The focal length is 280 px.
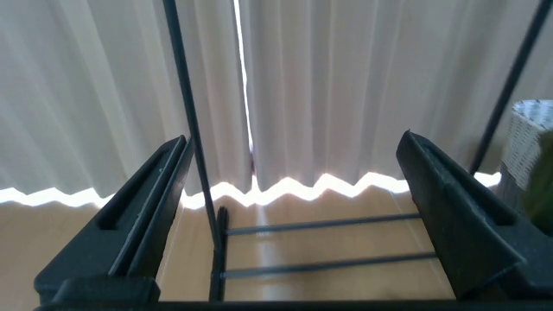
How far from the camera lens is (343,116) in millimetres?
888

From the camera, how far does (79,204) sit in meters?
1.050

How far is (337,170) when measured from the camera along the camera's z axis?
3.348 ft

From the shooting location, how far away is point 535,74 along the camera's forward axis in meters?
0.809

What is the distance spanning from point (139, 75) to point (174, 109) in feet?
0.425

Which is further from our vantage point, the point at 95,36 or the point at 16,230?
the point at 16,230

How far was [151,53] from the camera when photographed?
75.1 cm

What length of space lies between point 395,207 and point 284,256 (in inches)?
16.87

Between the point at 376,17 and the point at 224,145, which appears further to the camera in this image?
the point at 224,145

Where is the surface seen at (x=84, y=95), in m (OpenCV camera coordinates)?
(-0.561, -0.180, 0.830)

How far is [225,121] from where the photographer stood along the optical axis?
0.891 m

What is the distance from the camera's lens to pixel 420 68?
0.802m

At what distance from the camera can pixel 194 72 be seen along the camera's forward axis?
79.9cm

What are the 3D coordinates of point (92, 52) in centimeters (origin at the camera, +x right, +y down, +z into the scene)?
(-48.7, -28.0, 75.1)

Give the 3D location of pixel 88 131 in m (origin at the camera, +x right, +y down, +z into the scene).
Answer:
(-0.589, -0.077, 0.893)

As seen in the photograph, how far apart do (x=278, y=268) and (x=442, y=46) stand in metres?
0.772

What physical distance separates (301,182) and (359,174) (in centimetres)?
20.7

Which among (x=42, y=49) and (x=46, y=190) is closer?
(x=42, y=49)

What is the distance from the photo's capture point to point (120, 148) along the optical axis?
3.064 ft

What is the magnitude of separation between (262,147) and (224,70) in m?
0.273

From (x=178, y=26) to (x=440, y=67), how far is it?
72.1 centimetres
